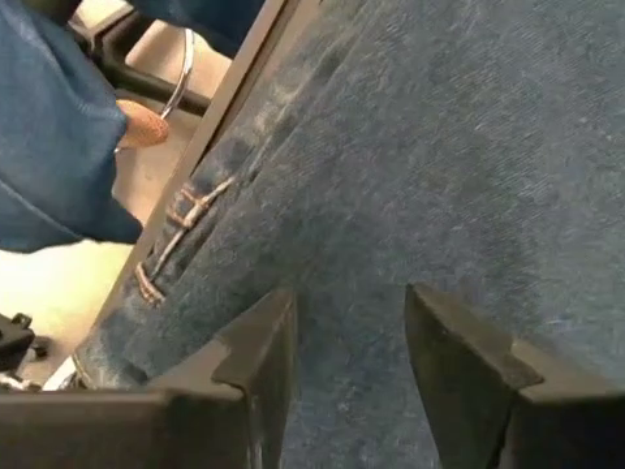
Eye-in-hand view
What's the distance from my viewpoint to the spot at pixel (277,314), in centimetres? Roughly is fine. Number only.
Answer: 8
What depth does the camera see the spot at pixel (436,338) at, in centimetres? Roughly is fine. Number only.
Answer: 9
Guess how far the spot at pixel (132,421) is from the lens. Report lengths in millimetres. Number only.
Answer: 35
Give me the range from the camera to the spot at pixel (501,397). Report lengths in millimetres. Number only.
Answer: 64
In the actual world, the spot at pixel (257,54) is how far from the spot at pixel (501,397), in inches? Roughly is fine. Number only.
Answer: 6
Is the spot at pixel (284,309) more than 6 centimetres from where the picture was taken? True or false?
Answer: True.
